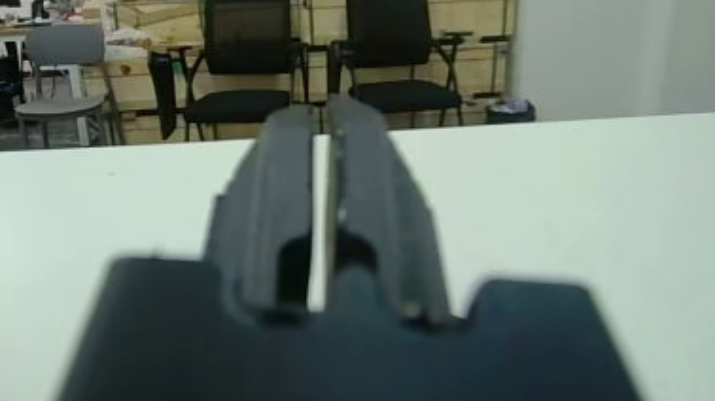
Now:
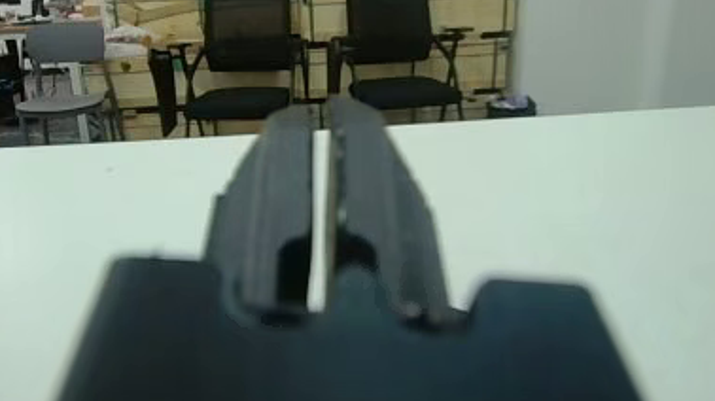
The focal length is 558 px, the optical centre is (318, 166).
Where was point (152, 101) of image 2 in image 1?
[151, 103]
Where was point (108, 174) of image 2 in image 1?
[108, 178]
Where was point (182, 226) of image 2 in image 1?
[182, 226]
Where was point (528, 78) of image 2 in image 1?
[527, 82]
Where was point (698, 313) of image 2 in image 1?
[700, 320]
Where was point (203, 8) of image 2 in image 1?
[203, 11]
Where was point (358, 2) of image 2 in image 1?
[358, 6]
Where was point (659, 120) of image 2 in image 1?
[659, 125]
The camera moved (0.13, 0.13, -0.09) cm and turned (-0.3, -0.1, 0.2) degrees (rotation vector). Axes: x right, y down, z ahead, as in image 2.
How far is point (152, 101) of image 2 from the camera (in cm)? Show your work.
In image 1: (151, 103)
Lens distortion: small
With the camera's turn undone = (151, 103) rotated by (0.3, 0.1, -0.2) degrees = (152, 101)
Shift in x = 152 - 152 = 0 px, too small to triangulate
Depth ≈ 285.6 cm
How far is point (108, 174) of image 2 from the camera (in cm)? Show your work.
In image 1: (108, 178)
Lens distortion: small
With the camera's turn undone = (108, 178) rotated by (0.3, 0.1, -0.2) degrees = (109, 176)
Shift in y = 176 - 174 = 2 px, too small to triangulate
Depth ≈ 60.2 cm
